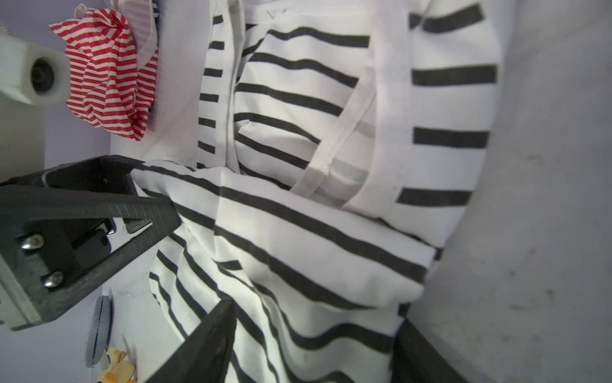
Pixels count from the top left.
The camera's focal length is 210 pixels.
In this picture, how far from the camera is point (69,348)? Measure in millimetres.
Maybe 531 mm.

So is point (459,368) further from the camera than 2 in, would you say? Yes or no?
Yes

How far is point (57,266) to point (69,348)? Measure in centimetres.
Best guess: 70.1 cm.

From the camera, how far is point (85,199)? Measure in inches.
Approximately 4.5 in.

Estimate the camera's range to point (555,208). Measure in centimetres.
Maybe 6.5 cm.

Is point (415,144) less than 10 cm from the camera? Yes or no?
Yes

